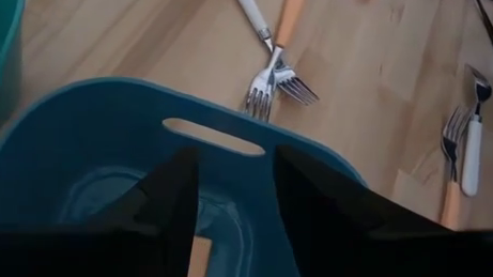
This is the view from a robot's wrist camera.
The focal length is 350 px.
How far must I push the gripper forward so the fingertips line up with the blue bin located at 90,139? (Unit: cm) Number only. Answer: 9.0
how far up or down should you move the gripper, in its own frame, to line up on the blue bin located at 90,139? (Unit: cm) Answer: 3.7 down
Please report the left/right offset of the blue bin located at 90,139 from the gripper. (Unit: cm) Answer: 8.2 left
